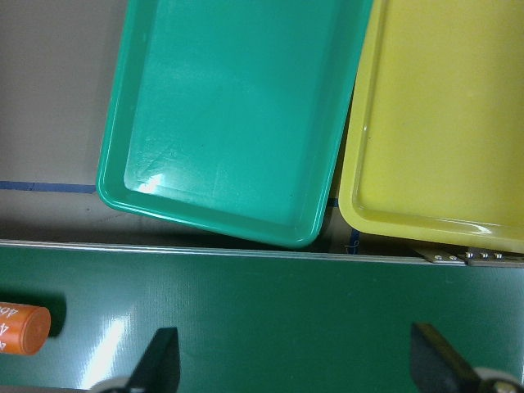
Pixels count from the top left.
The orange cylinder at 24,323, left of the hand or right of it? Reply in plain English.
Aligning the TCP with the orange cylinder at 24,323 requires a shift to the left.
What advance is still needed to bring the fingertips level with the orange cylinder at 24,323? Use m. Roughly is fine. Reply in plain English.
In the gripper's forward direction, the gap from the tips to the orange cylinder at 24,323 measures 0.18 metres.
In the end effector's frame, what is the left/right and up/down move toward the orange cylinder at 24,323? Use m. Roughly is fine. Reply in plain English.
In gripper coordinates, pointing the fingers straight at the orange cylinder at 24,323 calls for a shift of 0.23 metres to the left and 0.08 metres down.
